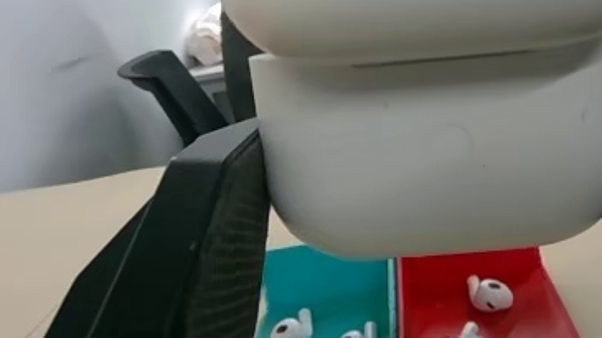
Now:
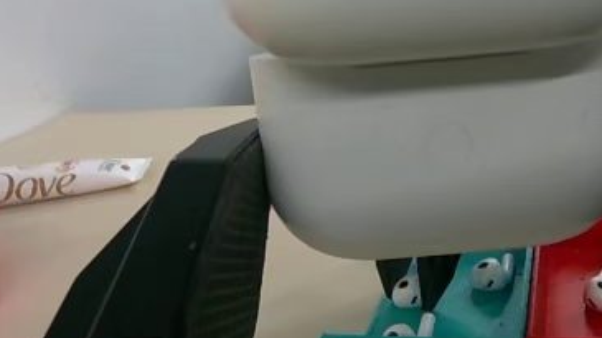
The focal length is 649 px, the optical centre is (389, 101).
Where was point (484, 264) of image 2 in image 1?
out of view
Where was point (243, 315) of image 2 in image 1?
on the gripper
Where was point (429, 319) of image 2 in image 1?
out of view
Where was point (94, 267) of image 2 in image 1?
on the gripper
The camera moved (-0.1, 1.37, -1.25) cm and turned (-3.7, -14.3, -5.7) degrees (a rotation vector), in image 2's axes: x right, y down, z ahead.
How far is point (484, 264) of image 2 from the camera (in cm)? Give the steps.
Match in image 1: out of view, so can't triangulate
Depth by eye ≈ 32.2 cm
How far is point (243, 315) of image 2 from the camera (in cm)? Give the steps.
Match in image 1: it moves with the camera, so can't triangulate
Depth by eye ≈ 7.7 cm
